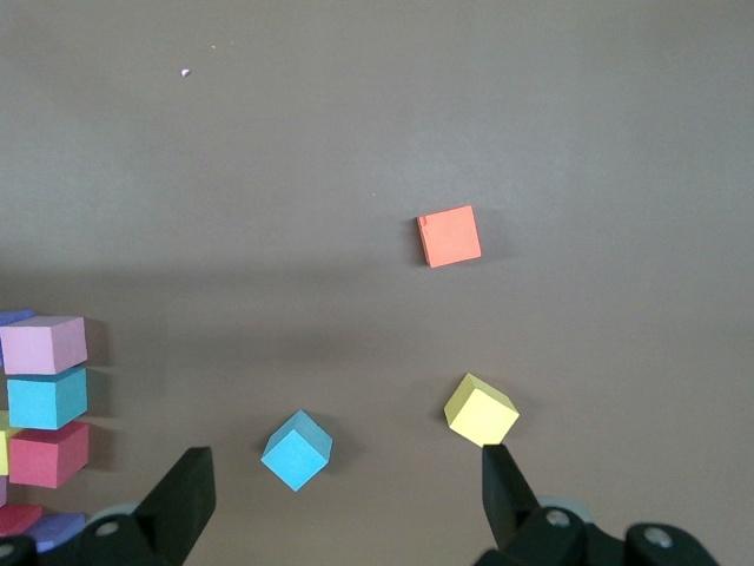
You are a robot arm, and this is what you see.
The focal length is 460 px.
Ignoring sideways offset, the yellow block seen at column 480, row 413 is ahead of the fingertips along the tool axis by 0.366 m.
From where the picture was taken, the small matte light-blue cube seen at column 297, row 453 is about 0.556 m away.
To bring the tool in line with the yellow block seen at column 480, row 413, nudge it right.
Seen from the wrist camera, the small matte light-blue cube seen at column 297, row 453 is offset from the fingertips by 0.086 m left.
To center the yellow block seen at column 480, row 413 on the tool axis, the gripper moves 0.134 m right and 0.137 m down.
